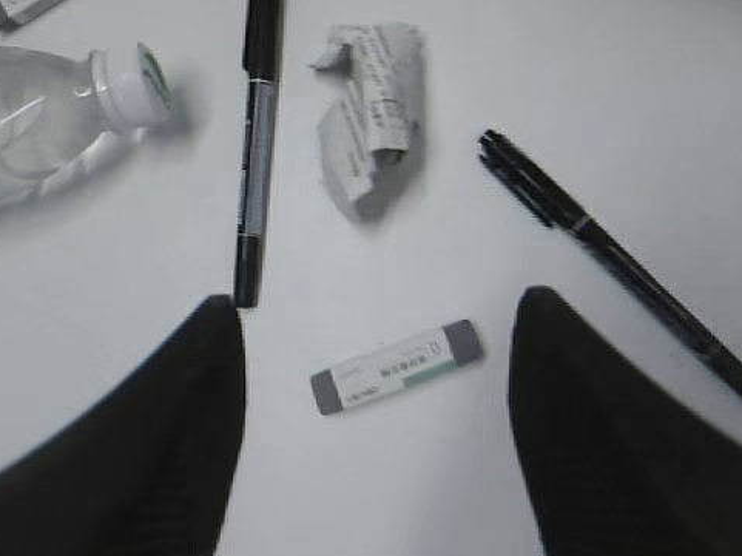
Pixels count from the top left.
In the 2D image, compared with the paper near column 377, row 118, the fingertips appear lower.
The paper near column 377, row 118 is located 14.7cm from the end effector's fingertips.
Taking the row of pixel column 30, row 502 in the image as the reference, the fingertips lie above it.
